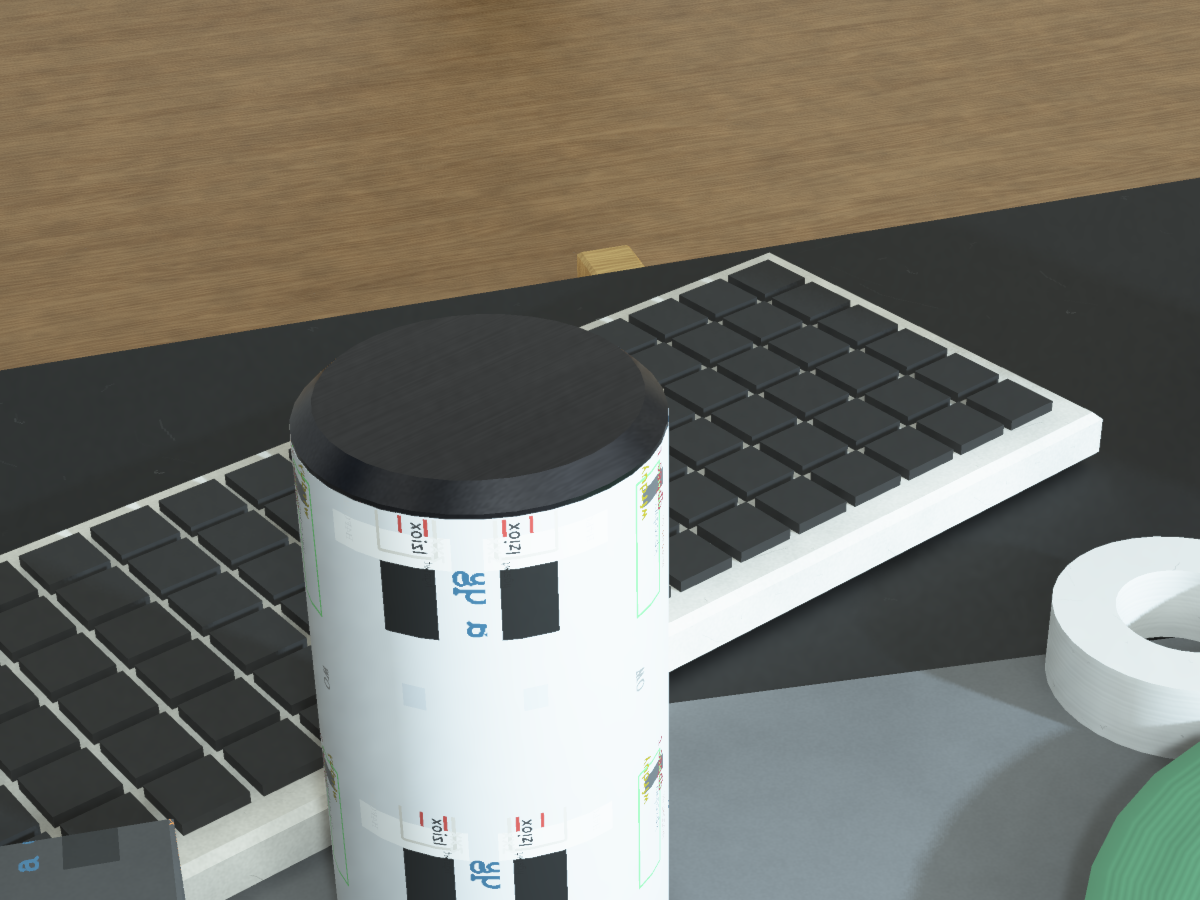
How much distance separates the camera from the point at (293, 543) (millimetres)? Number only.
536
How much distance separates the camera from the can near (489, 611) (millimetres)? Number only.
369
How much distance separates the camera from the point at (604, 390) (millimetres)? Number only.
385
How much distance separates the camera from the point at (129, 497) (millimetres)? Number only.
589
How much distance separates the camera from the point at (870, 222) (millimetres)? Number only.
2830
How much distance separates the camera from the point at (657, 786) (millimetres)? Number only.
416
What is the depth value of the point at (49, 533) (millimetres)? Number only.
574
